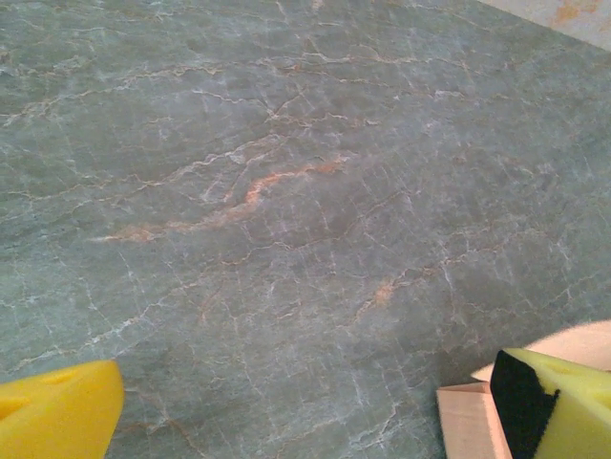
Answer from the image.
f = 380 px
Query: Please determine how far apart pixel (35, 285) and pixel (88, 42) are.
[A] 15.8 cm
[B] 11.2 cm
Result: [A]
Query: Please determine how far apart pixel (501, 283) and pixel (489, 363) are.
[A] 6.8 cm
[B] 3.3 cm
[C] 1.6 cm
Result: [A]
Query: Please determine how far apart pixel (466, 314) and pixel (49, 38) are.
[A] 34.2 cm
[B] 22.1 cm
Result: [A]
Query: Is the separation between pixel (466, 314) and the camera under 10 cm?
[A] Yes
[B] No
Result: [B]
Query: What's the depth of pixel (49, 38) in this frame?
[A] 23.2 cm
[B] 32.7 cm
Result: [A]
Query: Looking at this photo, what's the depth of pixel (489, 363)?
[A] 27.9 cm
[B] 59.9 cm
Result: [A]
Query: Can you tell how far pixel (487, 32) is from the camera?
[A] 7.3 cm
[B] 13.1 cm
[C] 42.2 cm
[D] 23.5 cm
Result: [C]
